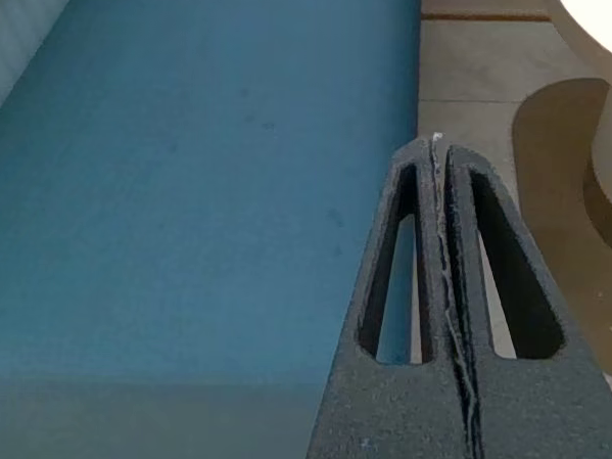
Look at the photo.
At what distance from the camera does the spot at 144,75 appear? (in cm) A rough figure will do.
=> 81 cm, roughly.
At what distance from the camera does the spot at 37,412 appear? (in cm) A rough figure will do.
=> 61 cm, roughly.
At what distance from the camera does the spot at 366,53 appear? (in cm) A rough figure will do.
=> 80 cm, roughly.
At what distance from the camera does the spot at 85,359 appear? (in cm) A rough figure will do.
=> 56 cm, roughly.
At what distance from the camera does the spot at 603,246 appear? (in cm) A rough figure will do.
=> 113 cm, roughly.
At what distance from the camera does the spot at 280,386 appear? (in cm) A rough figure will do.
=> 54 cm, roughly.
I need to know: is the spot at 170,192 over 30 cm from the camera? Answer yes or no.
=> Yes
